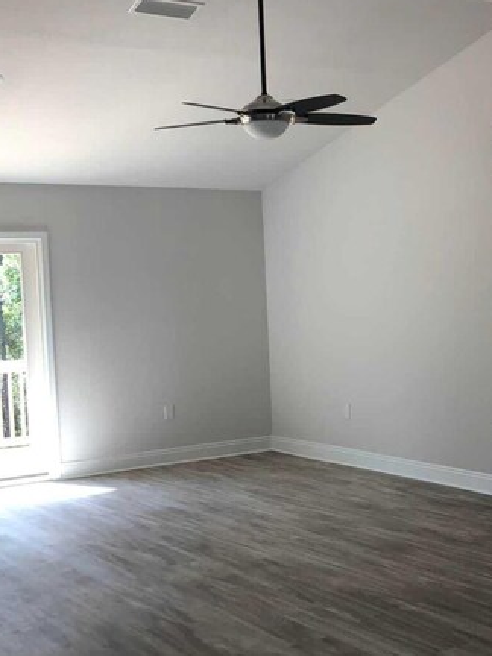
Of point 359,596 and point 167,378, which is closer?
point 359,596

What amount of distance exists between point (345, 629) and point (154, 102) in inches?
160

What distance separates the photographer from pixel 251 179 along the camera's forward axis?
29.5 ft

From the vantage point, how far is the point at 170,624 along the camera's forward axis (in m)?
4.41

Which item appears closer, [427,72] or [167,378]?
[427,72]

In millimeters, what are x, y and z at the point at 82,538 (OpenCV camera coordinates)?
(-1013, 1317, 6189)

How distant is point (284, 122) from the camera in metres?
5.43

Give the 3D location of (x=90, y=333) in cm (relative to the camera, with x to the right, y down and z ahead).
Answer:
(-131, 5, 846)

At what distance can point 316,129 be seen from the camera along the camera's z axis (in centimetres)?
803

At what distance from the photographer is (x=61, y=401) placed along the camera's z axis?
8.35 m

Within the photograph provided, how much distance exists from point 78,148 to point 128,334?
5.83 ft

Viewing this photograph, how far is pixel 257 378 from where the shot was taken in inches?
368

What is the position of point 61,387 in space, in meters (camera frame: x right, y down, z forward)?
(-1.53, 0.51, 8.34)

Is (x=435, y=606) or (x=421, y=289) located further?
(x=421, y=289)

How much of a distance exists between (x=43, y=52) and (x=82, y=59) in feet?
0.89

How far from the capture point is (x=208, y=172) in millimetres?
8598

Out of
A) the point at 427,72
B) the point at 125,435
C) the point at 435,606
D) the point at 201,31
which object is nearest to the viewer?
the point at 435,606

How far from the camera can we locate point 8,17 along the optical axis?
5356mm

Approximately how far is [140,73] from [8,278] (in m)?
2.58

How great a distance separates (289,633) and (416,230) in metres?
3.94

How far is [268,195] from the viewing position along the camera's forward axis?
9.25 metres

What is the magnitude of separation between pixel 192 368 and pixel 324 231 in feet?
5.72

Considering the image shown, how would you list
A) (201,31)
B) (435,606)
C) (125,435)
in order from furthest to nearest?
(125,435) → (201,31) → (435,606)
